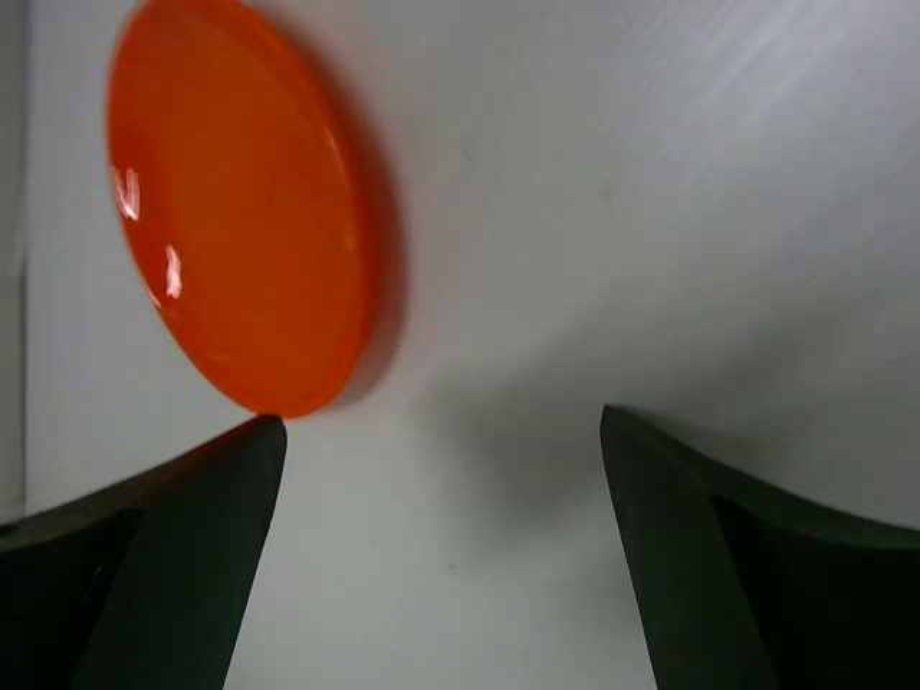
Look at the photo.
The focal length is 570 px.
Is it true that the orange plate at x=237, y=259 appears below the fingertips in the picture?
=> no
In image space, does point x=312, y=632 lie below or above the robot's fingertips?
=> below
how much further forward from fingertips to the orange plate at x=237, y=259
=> 9.1 centimetres
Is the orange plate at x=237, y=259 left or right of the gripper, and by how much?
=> 8.4 centimetres left
